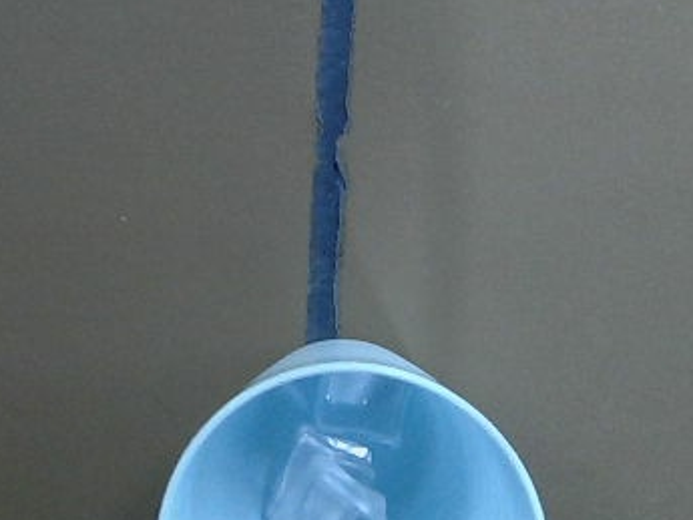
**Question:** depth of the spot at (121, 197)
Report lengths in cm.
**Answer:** around 26.1 cm

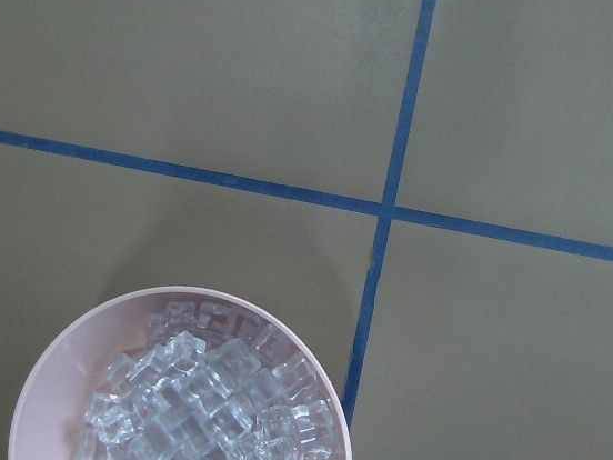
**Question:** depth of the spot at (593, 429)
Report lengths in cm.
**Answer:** around 37.5 cm

